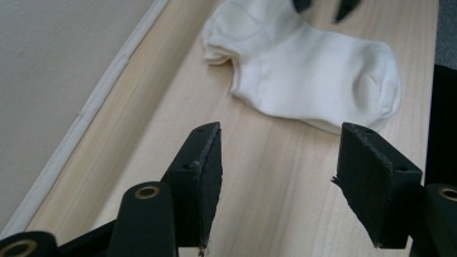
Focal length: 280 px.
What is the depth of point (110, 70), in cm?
19.5
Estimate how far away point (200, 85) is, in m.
0.20
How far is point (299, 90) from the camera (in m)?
0.20
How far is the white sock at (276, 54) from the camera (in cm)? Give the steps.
Actual span ~ 15.6 cm
Opposite edges: (209, 19), (391, 113)
Span in the image = sqrt((391 - 209)**2 + (113 - 19)**2) = 205 px
Depth = focal length * actual span / span in the image = 280 * 15.6 / 205 = 21.3 cm
